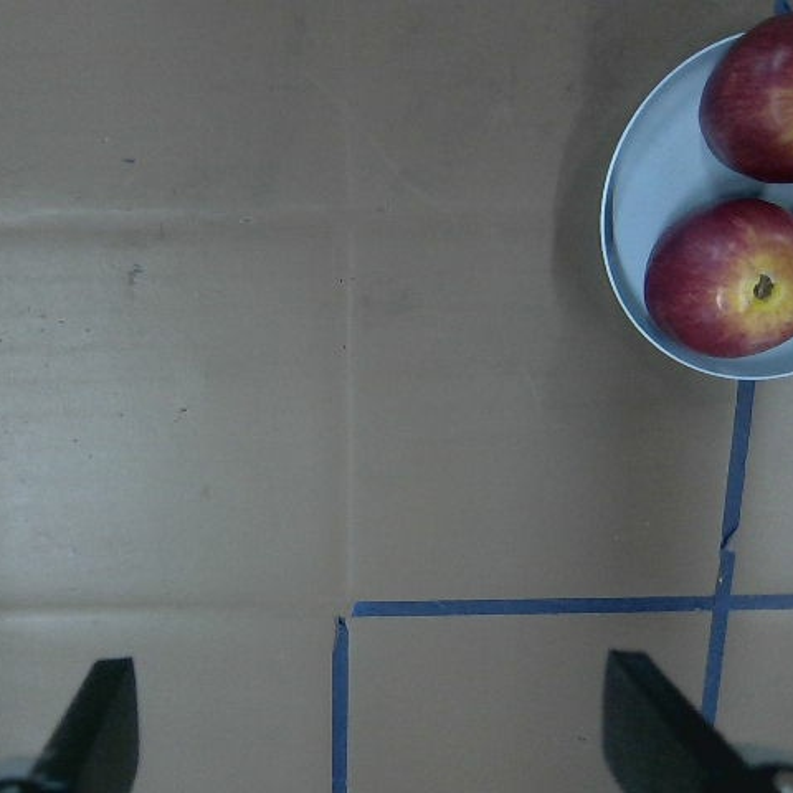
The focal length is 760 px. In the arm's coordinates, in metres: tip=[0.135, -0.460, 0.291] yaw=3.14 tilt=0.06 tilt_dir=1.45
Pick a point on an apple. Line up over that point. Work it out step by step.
Apple: pixel (737, 273)
Where the gripper would land: (335, 420)
Offset right in the picture ≈ 0.189 m
Offset up in the picture ≈ 0.082 m
Picture right, in the arm's axes = (cos(yaw), sin(yaw)) = (cos(3.14), sin(3.14)) = (-1.000, 0.002)
Picture up, in the arm's axes = (-sin(yaw), cos(yaw)) = (-0.002, -1.000)
Move = offset right * picture right + offset up * picture up = 0.189 * (-1.000, 0.002) + 0.082 * (-0.002, -1.000) = (-0.189, -0.082) m
New position = tip + move = (0.135, -0.460) + (-0.189, -0.082) = (-0.054, -0.542) m
Length of the move = sqrt((-0.189)^2 + (-0.082)^2) = 0.206 m
Lined up before moving (within 0.02 m)? 0.206 >= 0.02, so no
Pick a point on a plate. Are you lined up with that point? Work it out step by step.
Plate: pixel (663, 174)
Where the gripper would land: (335, 420)
Offset right in the picture ≈ 0.180 m
Offset up in the picture ≈ 0.135 m
Picture right, in the arm's axes = (cos(yaw), sin(yaw)) = (cos(3.14), sin(3.14)) = (-1.000, 0.002)
Picture up, in the arm's axes = (-sin(yaw), cos(yaw)) = (-0.002, -1.000)
Move = offset right * picture right + offset up * picture up = 0.180 * (-1.000, 0.002) + 0.135 * (-0.002, -1.000) = (-0.180, -0.135) m
New position = tip + move = (0.135, -0.460) + (-0.180, -0.135) = (-0.045, -0.595) m
Length of the move = sqrt((-0.180)^2 + (-0.135)^2) = 0.225 m
Lined up (within 0.02 m)? 0.225 >= 0.02, so no
